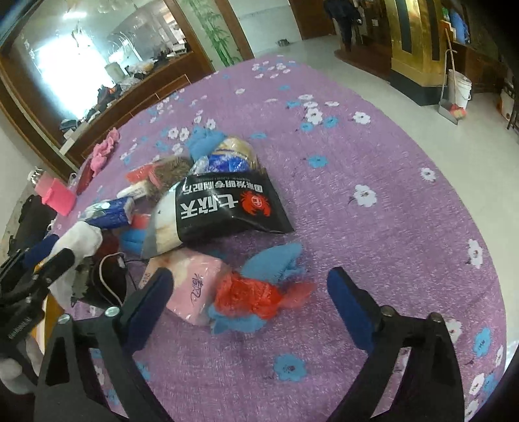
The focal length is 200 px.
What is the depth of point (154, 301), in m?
0.08
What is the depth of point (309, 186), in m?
0.17
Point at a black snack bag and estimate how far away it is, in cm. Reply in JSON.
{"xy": [224, 204], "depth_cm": 14.5}
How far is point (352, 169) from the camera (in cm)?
16.0
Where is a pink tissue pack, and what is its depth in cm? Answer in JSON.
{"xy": [191, 286], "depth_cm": 13.6}
